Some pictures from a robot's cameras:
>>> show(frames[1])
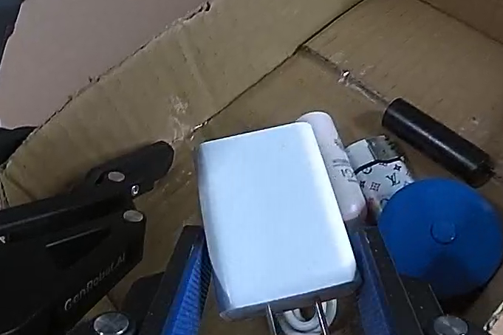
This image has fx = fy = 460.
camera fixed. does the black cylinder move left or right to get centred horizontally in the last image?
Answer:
left
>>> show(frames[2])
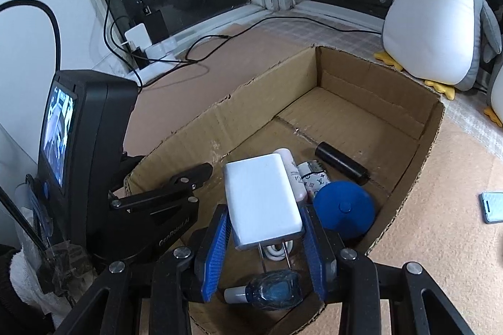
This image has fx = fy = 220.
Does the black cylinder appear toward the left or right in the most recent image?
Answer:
right
